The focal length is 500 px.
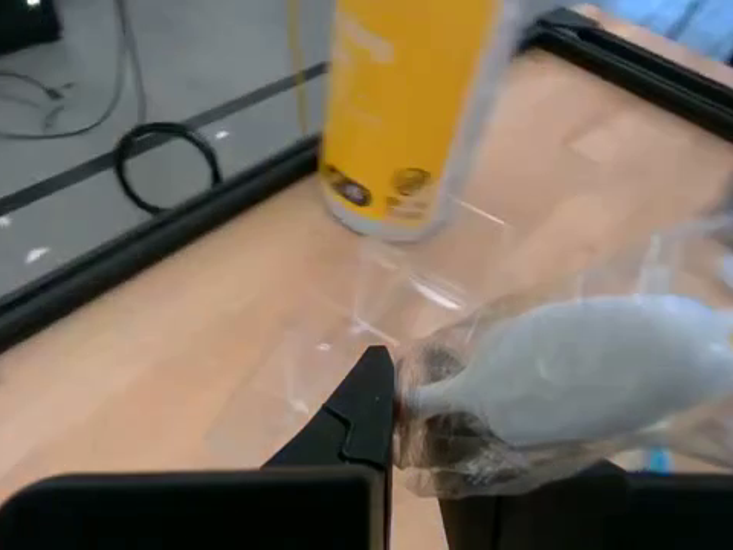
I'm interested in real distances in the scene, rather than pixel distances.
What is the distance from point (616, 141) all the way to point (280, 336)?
0.389 m

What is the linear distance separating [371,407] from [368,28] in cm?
23.4

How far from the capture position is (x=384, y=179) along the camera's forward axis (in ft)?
1.051

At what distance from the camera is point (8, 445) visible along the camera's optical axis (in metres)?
0.239

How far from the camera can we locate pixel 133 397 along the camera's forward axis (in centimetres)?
26.3

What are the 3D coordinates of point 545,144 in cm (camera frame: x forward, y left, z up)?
(46.7, -16.9, 12.3)

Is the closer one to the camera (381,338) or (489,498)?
(489,498)

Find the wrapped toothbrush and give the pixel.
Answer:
(457, 413)

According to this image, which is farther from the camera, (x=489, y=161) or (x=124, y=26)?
(x=124, y=26)

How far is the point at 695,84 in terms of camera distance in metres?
0.545

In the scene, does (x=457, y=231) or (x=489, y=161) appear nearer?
(x=457, y=231)

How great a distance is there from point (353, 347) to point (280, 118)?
1699 millimetres

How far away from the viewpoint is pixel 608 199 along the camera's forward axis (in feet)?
1.401

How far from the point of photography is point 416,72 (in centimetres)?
26.3

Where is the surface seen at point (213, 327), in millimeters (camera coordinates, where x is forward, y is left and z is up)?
(297, 93, -32)

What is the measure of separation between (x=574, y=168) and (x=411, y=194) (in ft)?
0.672

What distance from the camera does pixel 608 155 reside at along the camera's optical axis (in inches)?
18.47

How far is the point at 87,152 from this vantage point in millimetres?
1605
